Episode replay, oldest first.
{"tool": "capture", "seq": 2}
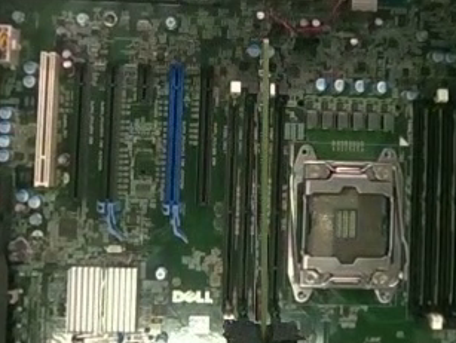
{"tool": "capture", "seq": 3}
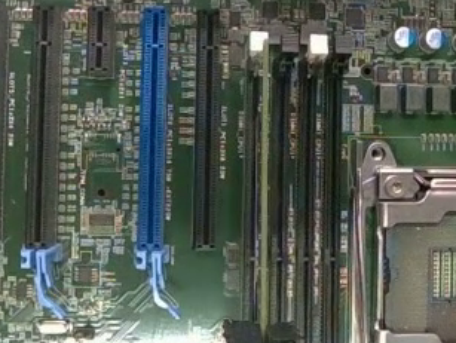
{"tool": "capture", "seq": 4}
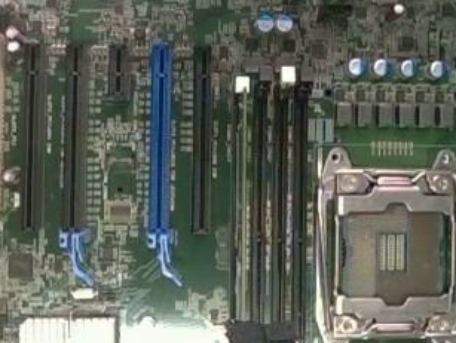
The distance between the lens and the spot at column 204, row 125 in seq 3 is 22.6 cm.
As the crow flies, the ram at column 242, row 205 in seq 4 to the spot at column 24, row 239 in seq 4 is 10.8 cm.
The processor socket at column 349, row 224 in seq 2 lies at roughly 38.9 cm from the camera.
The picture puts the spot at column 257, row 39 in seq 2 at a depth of 38.5 cm.
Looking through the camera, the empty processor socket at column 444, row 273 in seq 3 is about 23.2 cm away.
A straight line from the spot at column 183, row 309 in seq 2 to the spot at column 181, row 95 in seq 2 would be 13.9 cm long.
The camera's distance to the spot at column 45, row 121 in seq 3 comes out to 22.3 cm.
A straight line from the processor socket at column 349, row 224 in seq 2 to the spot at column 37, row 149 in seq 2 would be 20.7 cm long.
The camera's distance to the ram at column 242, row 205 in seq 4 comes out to 29.3 cm.
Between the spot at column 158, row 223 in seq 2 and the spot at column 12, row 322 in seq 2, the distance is 11.2 cm.
